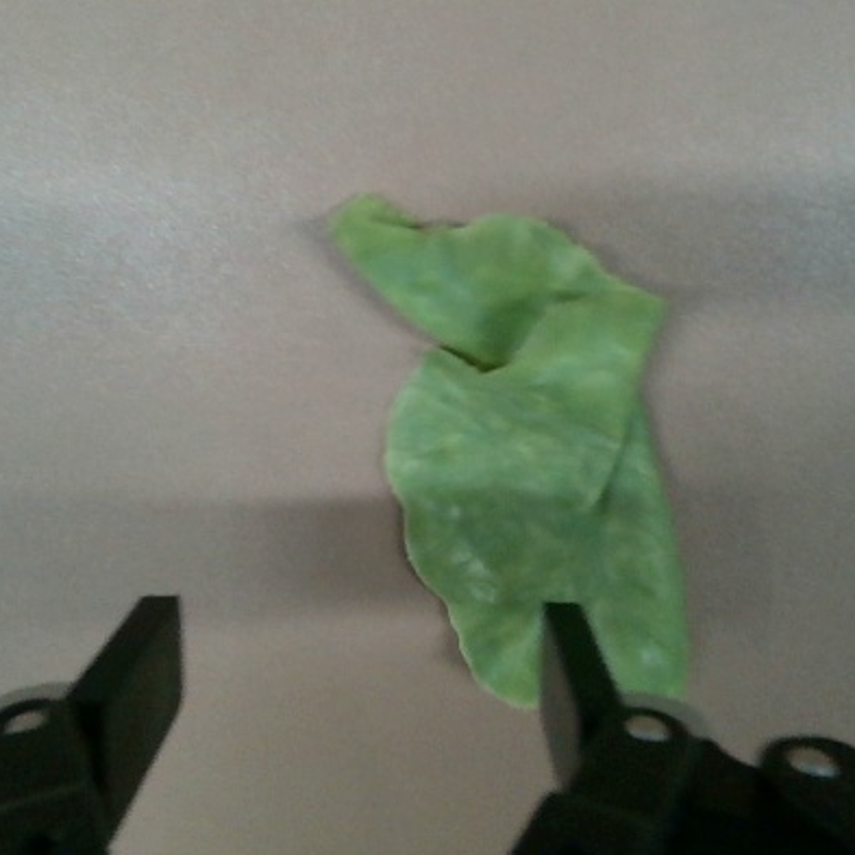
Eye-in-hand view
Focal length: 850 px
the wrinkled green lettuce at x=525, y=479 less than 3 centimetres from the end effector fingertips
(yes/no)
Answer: no
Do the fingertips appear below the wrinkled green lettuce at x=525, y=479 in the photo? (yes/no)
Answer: yes
